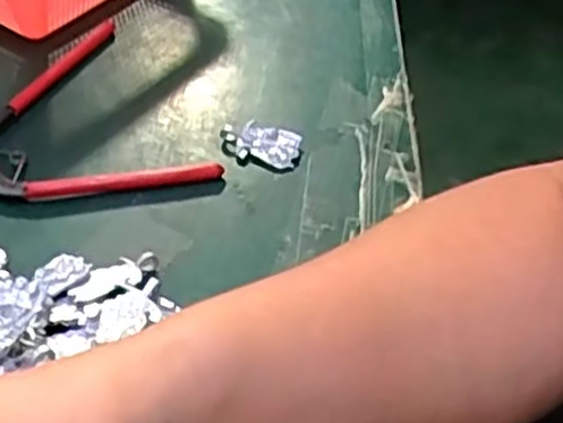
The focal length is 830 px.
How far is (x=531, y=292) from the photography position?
30.5 cm

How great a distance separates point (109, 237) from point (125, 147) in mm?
64

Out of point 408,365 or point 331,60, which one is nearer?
point 408,365

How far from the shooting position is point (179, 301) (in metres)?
0.37

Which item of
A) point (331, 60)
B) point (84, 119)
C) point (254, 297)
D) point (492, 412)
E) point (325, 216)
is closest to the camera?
point (254, 297)

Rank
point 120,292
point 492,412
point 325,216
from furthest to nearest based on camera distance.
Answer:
point 325,216
point 120,292
point 492,412

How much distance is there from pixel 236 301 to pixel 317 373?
35 millimetres

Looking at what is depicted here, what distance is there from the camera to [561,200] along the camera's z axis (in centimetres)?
32.7

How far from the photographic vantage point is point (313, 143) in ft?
1.49

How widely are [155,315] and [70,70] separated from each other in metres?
0.20

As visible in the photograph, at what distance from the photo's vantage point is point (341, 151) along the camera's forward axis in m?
0.45

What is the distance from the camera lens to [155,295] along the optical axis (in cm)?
36.8

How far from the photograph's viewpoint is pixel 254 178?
1.422ft

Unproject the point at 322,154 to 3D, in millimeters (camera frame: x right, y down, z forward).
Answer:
(22, -30, 449)

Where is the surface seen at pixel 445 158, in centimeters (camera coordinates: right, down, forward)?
(35.1, -11.4, 180.1)

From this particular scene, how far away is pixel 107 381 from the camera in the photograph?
226 millimetres

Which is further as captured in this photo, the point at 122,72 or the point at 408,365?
the point at 122,72

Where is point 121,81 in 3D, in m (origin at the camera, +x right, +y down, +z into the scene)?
(-0.094, -0.077, 0.487)

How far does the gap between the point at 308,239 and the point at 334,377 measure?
0.474 ft

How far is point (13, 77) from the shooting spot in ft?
1.62

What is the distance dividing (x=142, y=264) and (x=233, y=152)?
94mm

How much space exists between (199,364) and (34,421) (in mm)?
52

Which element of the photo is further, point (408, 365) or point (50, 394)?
point (408, 365)
